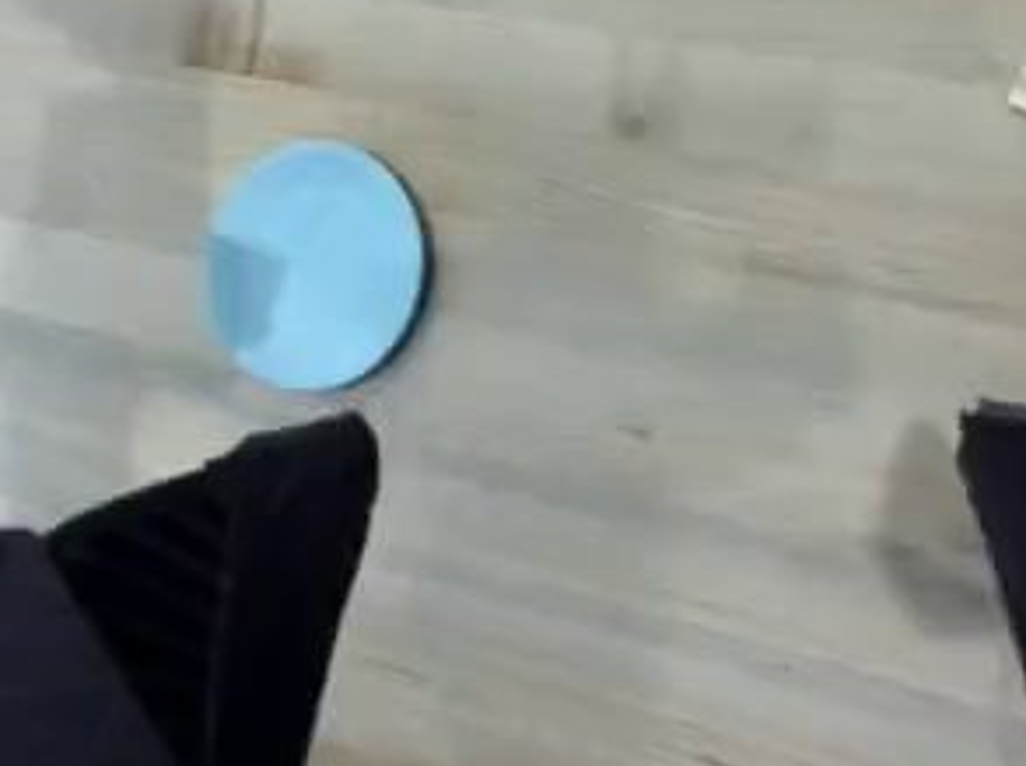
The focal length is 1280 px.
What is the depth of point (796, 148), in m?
0.524
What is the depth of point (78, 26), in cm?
64.5
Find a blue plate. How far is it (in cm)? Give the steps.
Position in the image: (320, 267)
Edges: (318, 141), (318, 393)
Span in pixels = 393 - 141 = 252 px
True span ≈ 11.6 cm
Depth = focal length * true span / span in pixels = 1280 * 11.6 / 252 = 58.9 cm
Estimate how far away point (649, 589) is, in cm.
53.3
